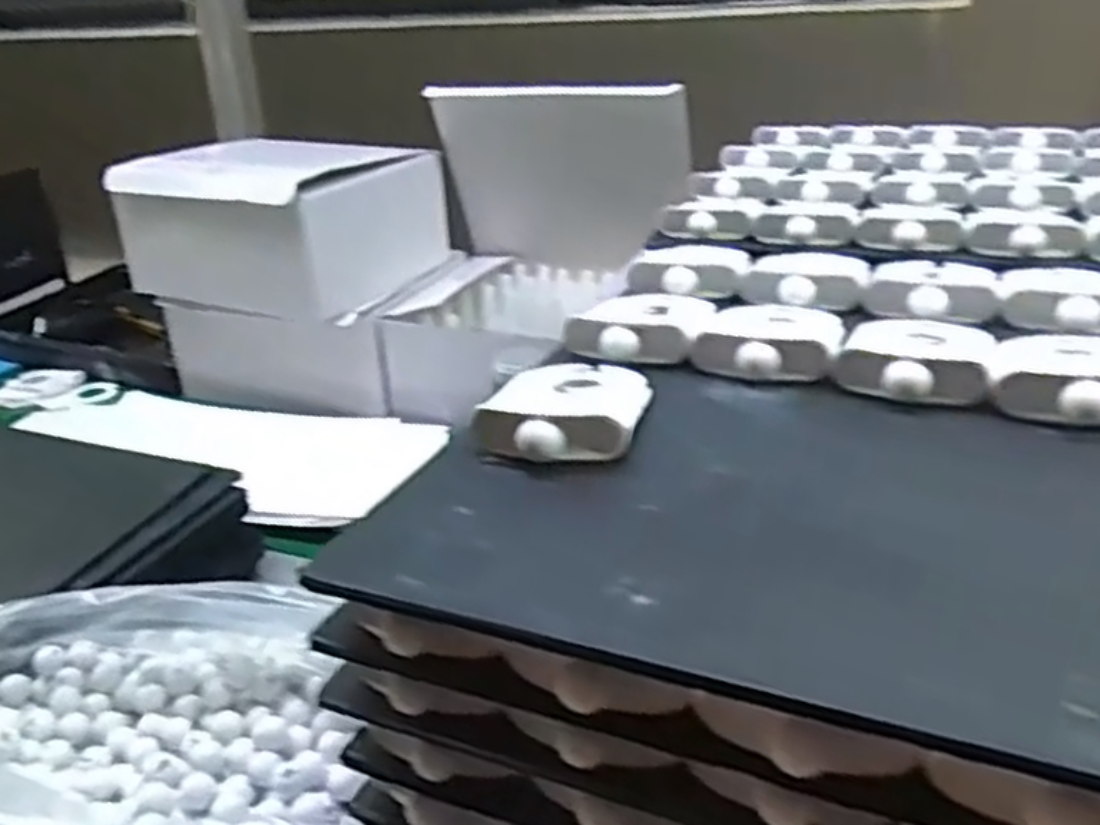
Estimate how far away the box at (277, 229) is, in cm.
95.5
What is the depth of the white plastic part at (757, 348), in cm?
44.8
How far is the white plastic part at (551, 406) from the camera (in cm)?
38.9
